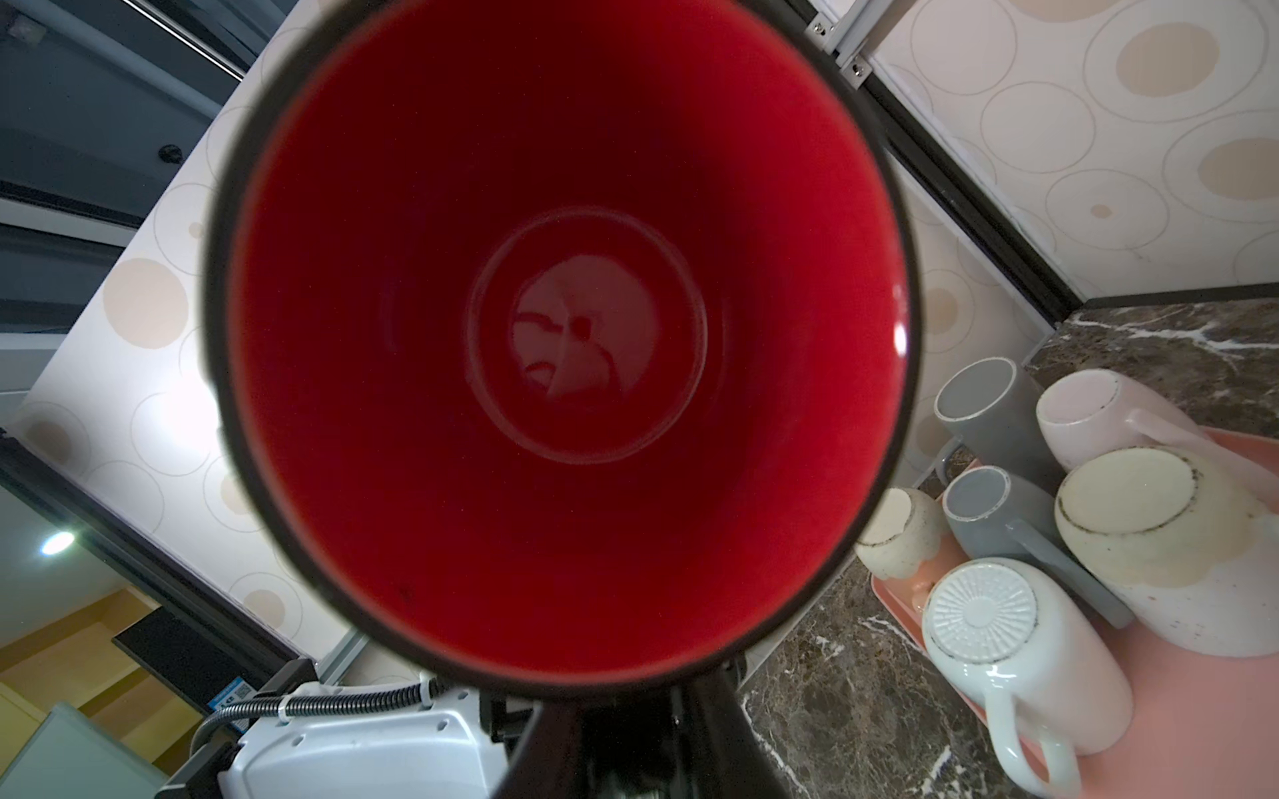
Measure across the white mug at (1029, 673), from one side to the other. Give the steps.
Actual size ≈ 8.4 cm
Opposite edges: (981, 705), (1094, 631)
Size in the image = √((1094 - 981)² + (705 - 631)²) = 135 px
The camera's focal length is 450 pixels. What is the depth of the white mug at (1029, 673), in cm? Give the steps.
Distance = focal length · actual size / size in the image = 450 · 8.4 / 135 = 28.0 cm
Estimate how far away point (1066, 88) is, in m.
0.41
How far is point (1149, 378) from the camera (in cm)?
41.8
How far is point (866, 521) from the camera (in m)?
0.06
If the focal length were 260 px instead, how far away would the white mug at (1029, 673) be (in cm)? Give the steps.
Distance = focal length · actual size / size in the image = 260 · 8.4 / 135 = 16.2 cm
